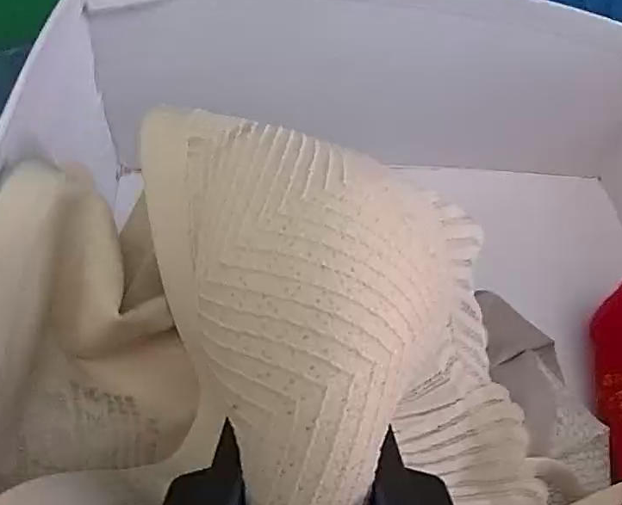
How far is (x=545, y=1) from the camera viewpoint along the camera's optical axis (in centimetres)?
20.4

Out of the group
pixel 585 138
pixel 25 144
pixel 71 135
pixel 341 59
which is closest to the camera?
pixel 25 144

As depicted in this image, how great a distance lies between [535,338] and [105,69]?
22.2 centimetres

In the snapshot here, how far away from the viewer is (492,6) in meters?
0.207

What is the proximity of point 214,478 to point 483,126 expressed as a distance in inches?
9.35

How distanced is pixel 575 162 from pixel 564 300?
97 mm

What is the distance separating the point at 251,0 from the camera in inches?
7.80

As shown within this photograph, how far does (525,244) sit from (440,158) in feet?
0.220

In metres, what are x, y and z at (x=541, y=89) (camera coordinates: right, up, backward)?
(0.119, 0.086, -0.248)

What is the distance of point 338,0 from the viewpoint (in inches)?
7.96

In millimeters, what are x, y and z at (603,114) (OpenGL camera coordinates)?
(166, 81, -262)

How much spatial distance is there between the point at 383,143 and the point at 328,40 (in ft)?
0.236

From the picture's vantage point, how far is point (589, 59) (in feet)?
0.757

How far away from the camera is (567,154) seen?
0.289 metres

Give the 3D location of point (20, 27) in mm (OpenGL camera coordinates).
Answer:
(-232, 185, -352)

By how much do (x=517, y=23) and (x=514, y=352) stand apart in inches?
5.82

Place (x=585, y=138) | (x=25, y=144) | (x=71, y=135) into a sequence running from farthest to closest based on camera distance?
1. (x=585, y=138)
2. (x=71, y=135)
3. (x=25, y=144)

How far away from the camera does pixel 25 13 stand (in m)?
0.342

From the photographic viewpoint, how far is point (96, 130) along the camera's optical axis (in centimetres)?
21.9

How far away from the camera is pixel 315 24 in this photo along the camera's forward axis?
21.1 cm

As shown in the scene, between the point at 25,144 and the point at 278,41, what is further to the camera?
the point at 278,41

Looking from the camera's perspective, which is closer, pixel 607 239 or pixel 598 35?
pixel 598 35

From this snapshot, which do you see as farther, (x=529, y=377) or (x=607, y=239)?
(x=607, y=239)
